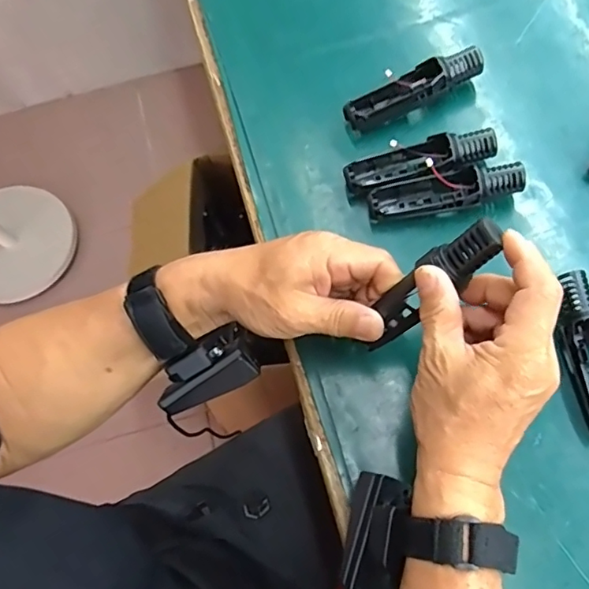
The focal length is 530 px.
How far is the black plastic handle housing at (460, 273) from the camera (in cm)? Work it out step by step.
Edges: (369, 344), (502, 248)
True size: about 10.4 cm
Size in the image = sqrt((502 - 369)^2 + (344 - 248)^2) = 164 px
Depth = focal length * true size / size in the image = 530 * 10.4 / 164 = 33.6 cm
